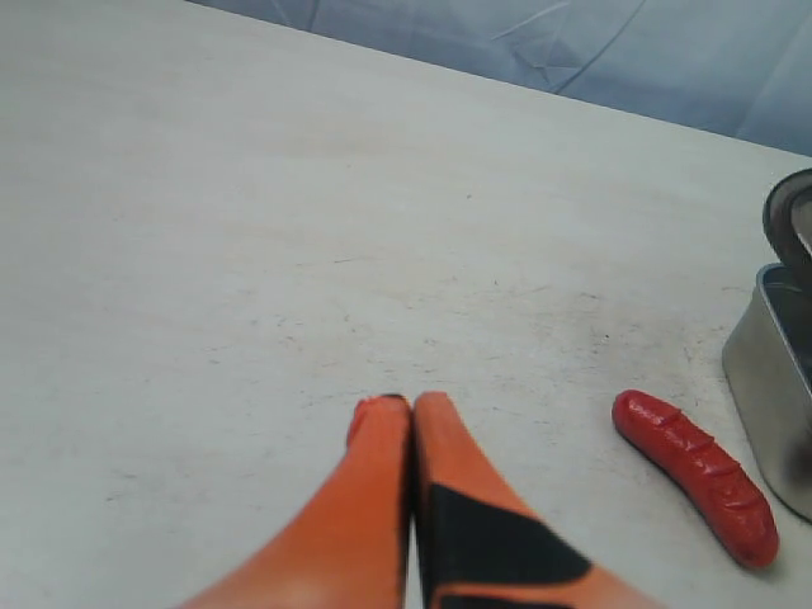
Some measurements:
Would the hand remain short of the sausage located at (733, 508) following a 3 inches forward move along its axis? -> yes
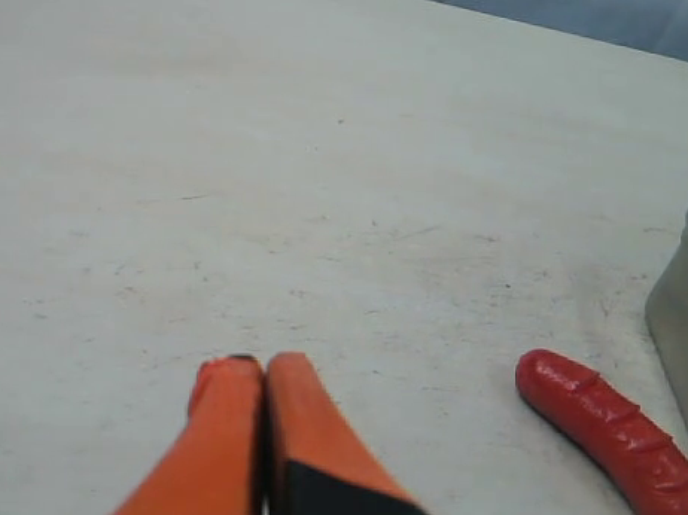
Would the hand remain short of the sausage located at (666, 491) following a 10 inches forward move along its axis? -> no
